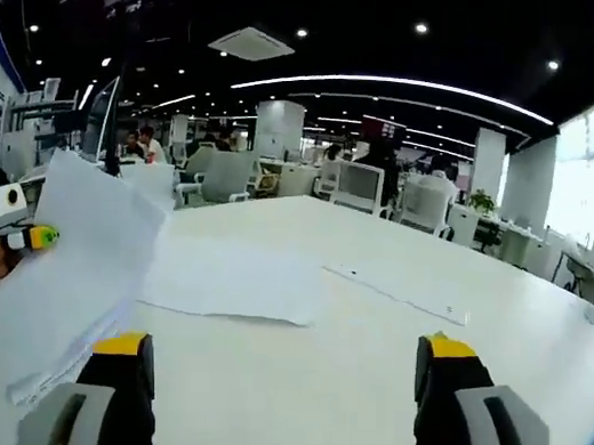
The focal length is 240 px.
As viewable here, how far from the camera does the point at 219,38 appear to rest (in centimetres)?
244.2

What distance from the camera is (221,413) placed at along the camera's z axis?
142 mm

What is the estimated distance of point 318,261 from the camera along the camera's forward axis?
46.6 cm

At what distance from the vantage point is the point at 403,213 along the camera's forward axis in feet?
7.59

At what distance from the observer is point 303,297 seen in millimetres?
339

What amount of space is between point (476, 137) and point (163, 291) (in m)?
6.13

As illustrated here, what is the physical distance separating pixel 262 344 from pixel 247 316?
0.05 metres

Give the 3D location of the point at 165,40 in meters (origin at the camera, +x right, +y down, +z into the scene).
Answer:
(-2.073, -3.005, 2.613)

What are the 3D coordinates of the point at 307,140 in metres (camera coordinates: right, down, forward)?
(0.269, -1.943, 5.494)

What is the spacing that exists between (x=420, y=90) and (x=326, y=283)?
17.830 feet

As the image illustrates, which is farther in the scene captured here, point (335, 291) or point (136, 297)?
point (335, 291)

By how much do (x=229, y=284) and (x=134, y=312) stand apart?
0.479 ft

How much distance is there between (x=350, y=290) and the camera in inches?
14.90

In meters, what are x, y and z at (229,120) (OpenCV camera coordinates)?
(-1.494, -2.306, 4.897)

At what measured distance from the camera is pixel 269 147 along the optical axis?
17.500 ft

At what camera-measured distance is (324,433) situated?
0.455ft

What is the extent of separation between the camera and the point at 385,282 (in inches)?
16.55

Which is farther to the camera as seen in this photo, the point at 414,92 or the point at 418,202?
the point at 414,92

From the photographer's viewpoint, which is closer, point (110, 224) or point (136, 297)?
point (110, 224)

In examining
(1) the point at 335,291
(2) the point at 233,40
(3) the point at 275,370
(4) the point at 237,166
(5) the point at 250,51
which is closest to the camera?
(3) the point at 275,370

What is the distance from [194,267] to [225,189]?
1823mm

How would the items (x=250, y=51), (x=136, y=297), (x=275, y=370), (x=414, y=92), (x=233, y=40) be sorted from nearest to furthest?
(x=275, y=370), (x=136, y=297), (x=233, y=40), (x=250, y=51), (x=414, y=92)

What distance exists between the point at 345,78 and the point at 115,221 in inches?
180.18
